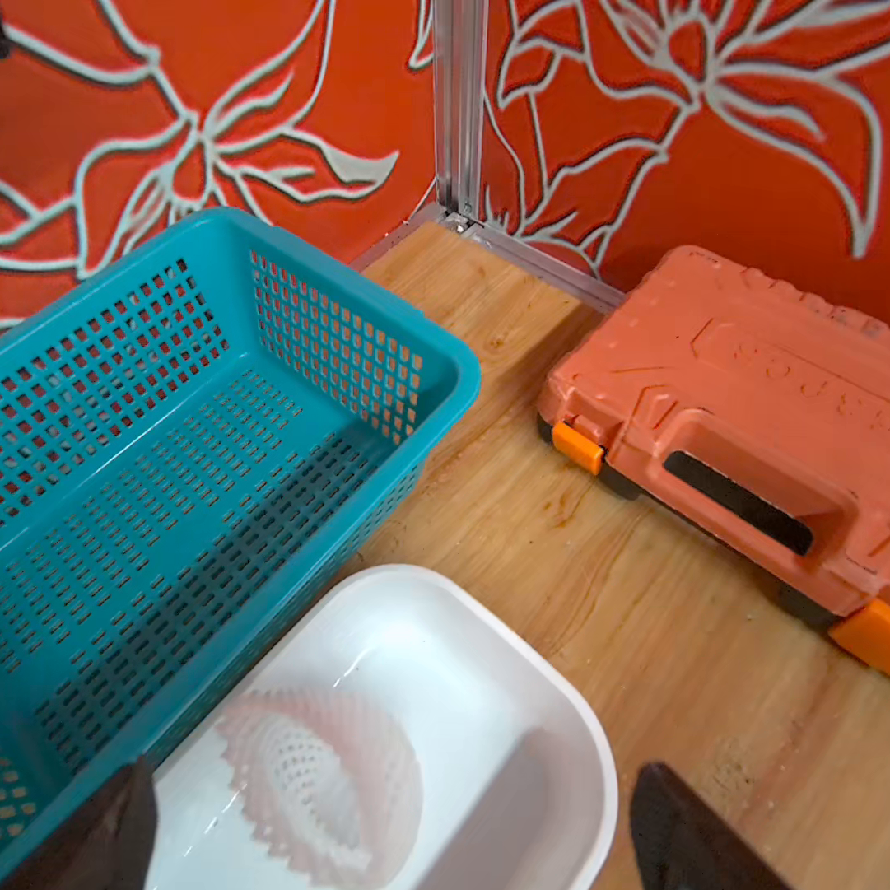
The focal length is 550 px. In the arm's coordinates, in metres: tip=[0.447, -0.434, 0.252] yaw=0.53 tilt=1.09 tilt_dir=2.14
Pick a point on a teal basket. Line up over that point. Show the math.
Teal basket: at (3, 591)
Spot straight below the gripper: (431, 862)
Offset right in the image ≈ -0.283 m
Offset up in the image ≈ 0.144 m
Image right, in the arm's axes = (cos(yaw), sin(yaw)) = (cos(0.53), sin(0.53)) = (0.863, 0.506)
Image up, in the arm's axes = (-sin(yaw), cos(yaw)) = (-0.506, 0.863)
Move = offset right * image right + offset up * image up = -0.283 * (0.863, 0.506) + 0.144 * (-0.506, 0.863) = (-0.317, -0.019) m
New position = tip + move = (0.447, -0.434) + (-0.317, -0.019) = (0.130, -0.453) m
Distance to move = sqrt((-0.317)^2 + (-0.019)^2) = 0.318 m
Lined up already (within 0.02 m)? 0.318 >= 0.02, so no
